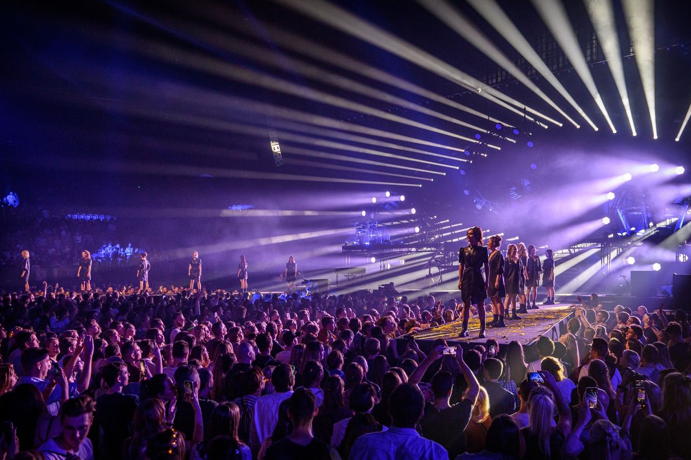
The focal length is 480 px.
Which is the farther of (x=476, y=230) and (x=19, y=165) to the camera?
(x=19, y=165)

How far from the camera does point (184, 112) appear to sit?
56.0 ft

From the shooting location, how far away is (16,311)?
8833 mm

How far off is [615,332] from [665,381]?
3.26 metres

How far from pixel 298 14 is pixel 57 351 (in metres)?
11.7

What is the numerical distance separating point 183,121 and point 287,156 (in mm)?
4684

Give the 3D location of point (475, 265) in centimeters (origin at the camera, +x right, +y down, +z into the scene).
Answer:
(190, 52, 706)

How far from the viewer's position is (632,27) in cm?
1270

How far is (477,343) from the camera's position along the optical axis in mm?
6349

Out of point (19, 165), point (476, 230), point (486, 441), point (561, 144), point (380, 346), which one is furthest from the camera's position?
point (19, 165)

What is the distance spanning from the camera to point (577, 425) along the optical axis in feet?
9.73

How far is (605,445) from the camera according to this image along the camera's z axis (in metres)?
2.68

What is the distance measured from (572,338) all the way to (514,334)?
1380 mm

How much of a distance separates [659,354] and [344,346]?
3.30 m

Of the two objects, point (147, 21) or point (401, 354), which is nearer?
point (401, 354)

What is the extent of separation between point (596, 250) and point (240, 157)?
15.3 m

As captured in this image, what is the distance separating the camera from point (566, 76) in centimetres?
1563

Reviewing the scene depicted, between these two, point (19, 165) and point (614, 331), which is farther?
point (19, 165)

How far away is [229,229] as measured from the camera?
24.0m

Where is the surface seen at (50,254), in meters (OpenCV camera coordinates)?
(-11.52, 0.94, 18.86)

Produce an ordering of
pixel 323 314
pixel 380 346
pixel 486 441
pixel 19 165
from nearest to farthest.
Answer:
pixel 486 441
pixel 380 346
pixel 323 314
pixel 19 165

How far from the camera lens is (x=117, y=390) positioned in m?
3.67

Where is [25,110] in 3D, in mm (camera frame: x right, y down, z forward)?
(-10995, -4100, 16601)
